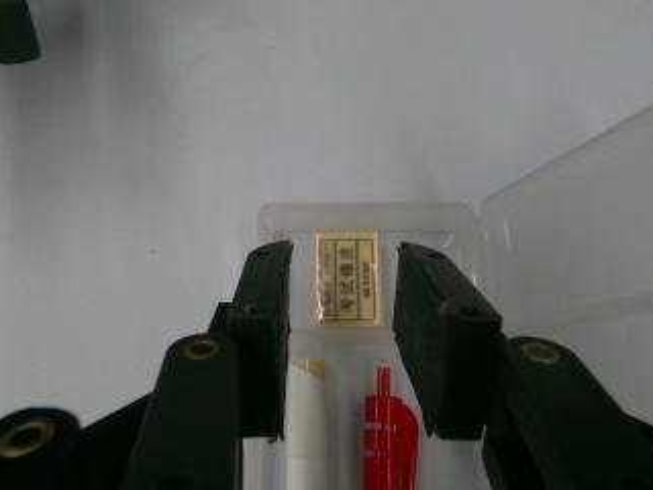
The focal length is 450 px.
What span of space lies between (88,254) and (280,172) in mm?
81

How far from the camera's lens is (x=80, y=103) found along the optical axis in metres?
0.190

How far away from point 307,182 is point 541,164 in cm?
9.1

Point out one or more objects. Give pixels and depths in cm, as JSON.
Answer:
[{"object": "white stick", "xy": [307, 407], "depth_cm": 13.5}, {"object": "cream eraser", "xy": [349, 278], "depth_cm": 14.4}, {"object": "red pen", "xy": [390, 423], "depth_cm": 13.3}]

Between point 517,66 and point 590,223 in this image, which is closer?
point 590,223

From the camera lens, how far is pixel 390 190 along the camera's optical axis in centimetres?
17.3

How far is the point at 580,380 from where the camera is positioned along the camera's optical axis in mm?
65

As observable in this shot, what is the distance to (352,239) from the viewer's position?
0.149m

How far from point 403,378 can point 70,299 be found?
4.83 inches

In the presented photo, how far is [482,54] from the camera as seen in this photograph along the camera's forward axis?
0.196 meters

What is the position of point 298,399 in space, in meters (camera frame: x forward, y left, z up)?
(0.136, 0.009, -0.047)

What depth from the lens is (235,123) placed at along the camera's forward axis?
18.5 cm

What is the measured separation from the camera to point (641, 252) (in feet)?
0.535

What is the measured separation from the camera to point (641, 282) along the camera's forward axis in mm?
159

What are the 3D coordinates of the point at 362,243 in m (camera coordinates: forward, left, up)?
(0.148, -0.012, 0.000)

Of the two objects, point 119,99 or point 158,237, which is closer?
point 158,237

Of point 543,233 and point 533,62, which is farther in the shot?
point 533,62

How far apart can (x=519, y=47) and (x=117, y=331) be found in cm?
20.1
